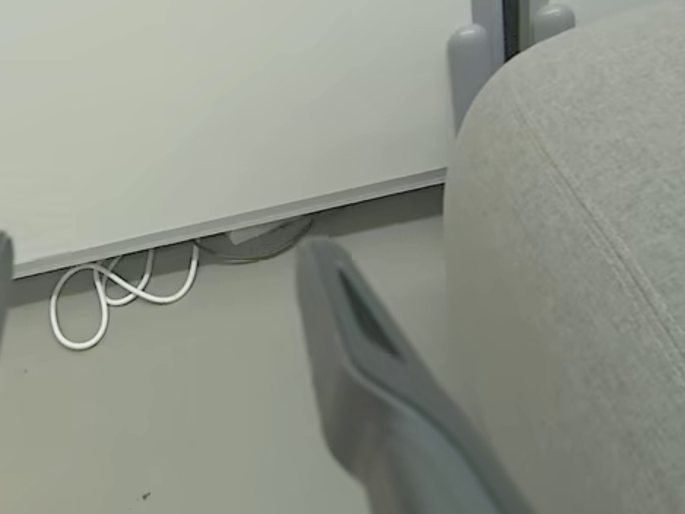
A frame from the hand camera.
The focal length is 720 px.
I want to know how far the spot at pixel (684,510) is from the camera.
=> I'd say 265 millimeters.
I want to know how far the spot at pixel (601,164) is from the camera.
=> I'd say 367 millimeters.
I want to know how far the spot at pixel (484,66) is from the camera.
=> I'd say 766 millimeters.
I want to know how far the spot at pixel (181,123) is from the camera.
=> I'd say 739 millimeters.
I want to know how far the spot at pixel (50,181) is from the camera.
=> I'd say 753 millimeters.
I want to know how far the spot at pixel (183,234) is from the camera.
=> I'd say 830 millimeters.
